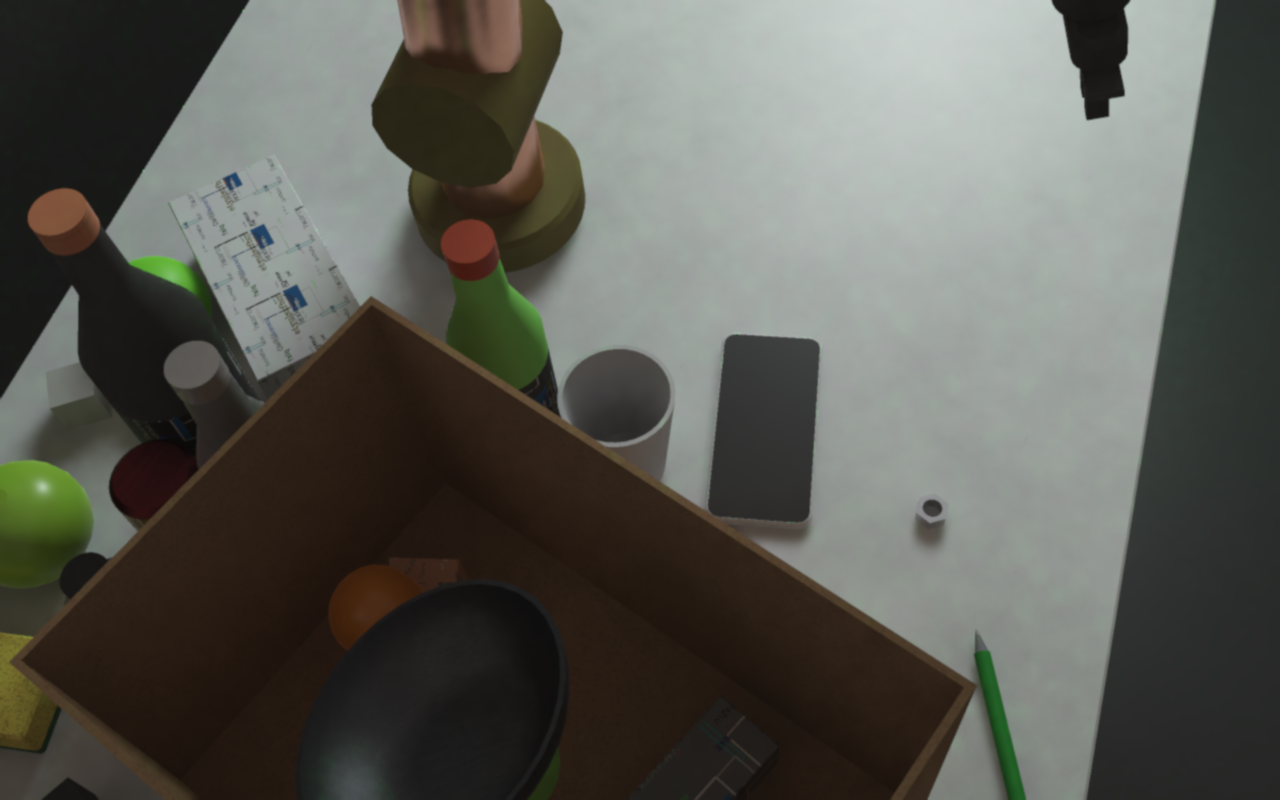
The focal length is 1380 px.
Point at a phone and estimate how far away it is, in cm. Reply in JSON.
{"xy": [765, 431], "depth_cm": 94.6}
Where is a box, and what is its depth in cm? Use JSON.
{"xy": [266, 268], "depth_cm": 97.6}
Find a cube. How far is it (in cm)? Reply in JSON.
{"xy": [75, 397], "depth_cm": 97.0}
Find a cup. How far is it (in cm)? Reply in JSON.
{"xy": [622, 403], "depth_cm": 93.2}
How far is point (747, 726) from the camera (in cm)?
81.3
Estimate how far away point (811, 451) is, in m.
0.936
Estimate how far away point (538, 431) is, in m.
0.743
